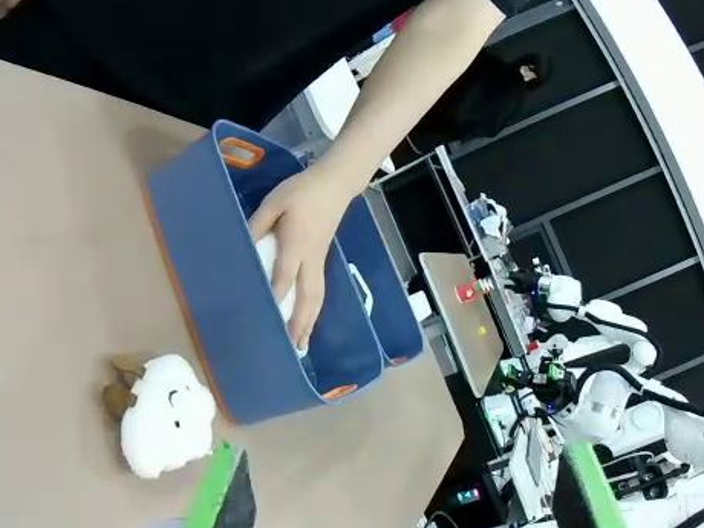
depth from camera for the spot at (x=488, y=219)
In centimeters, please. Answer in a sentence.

The camera sees the spot at (x=488, y=219) at a depth of 417.7 centimeters.

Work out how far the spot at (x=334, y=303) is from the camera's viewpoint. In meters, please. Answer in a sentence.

Looking through the camera, the spot at (x=334, y=303) is about 0.635 meters away.

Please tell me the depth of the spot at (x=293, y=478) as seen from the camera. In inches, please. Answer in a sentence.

The camera sees the spot at (x=293, y=478) at a depth of 20.5 inches.

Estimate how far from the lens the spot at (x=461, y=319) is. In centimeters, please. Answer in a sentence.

From where the picture was taken, the spot at (x=461, y=319) is about 217.4 centimeters away.

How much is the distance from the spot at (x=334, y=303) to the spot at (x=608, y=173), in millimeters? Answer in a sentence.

The Euclidean distance from the spot at (x=334, y=303) to the spot at (x=608, y=173) measures 4017 millimeters.

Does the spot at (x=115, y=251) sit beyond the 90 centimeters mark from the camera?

No.

